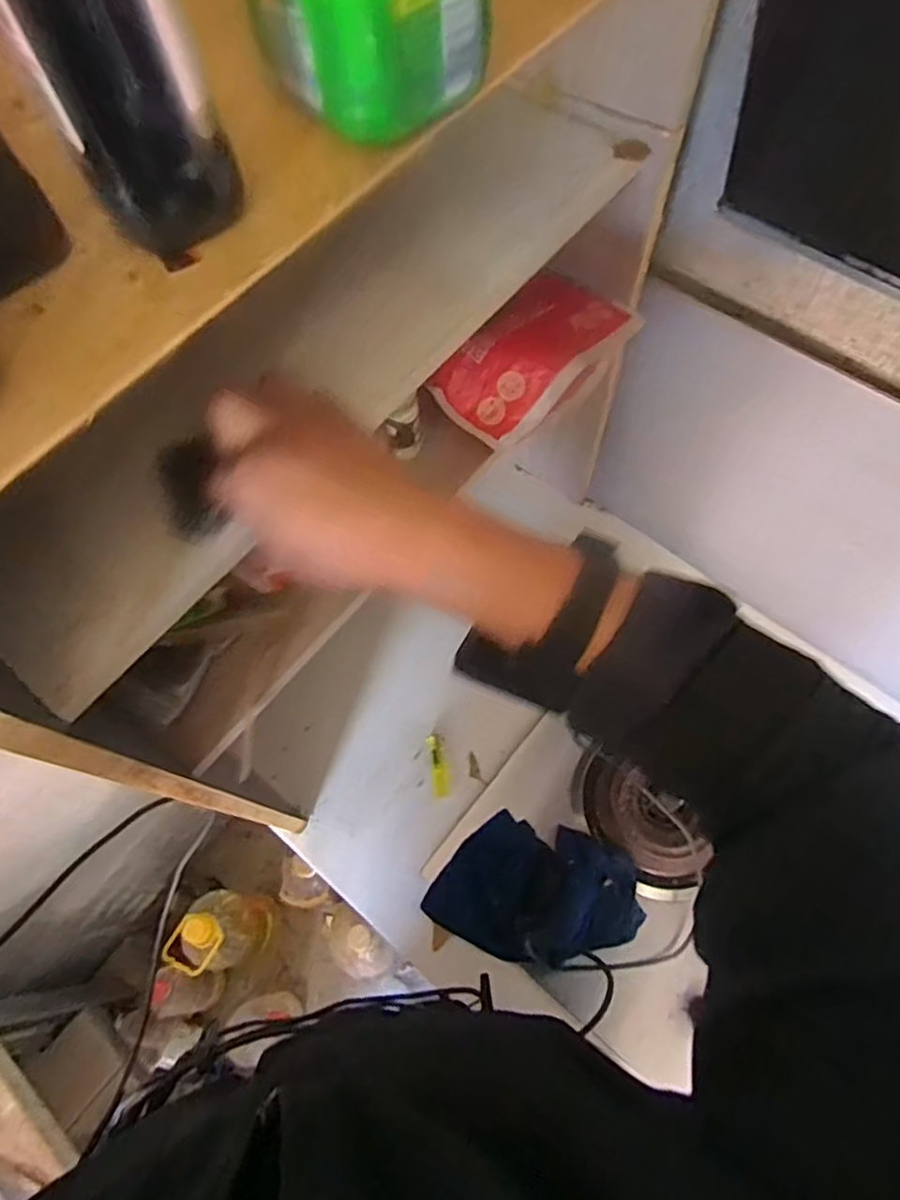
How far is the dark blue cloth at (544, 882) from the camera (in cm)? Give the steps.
Edge pixels: (459, 846), (633, 939)
Actual size ≈ 22.5 cm
Size in the image = √((633 - 459)² + (939 - 846)²) = 197 px
Focal length ≈ 660 px
Distance = focal length · actual size / size in the image = 660 · 22.5 / 197 = 75.4 cm
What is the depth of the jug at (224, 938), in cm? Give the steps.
Edge pixels: (170, 934), (271, 933)
Actual size ≈ 21.1 cm
Size in the image = √((271 - 170)² + (934 - 933)²) = 101 px
Distance = focal length · actual size / size in the image = 660 · 21.1 / 101 = 137.9 cm
